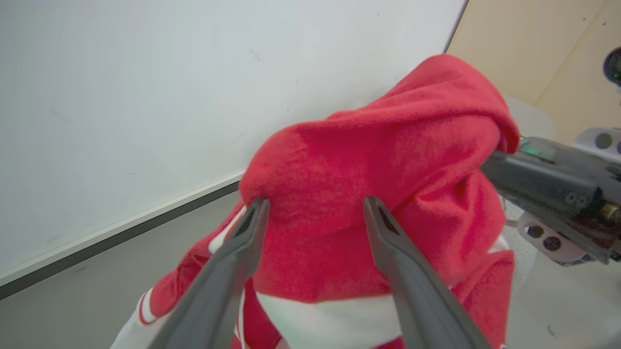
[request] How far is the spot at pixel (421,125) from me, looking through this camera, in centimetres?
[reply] 10.0 centimetres.
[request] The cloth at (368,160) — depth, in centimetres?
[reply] 10.8 centimetres.
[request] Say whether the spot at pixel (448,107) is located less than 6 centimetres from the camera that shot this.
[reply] No.
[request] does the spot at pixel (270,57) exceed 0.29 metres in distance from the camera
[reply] Yes.
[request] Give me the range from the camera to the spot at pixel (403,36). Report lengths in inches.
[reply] 43.3 inches.
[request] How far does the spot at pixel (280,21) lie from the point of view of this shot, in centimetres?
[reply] 62.7 centimetres.
